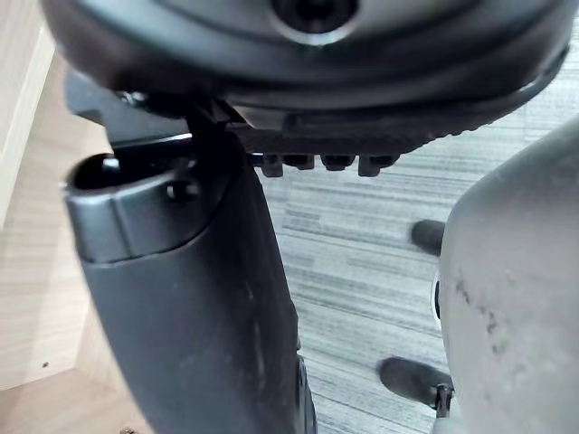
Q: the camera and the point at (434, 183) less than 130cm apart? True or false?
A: true
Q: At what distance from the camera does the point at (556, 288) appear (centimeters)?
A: 8.6cm
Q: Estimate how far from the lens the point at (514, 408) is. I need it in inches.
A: 3.7in
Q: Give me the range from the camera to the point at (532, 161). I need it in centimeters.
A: 10.9cm
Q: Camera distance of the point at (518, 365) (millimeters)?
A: 94mm
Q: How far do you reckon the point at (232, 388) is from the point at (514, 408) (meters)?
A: 0.100m
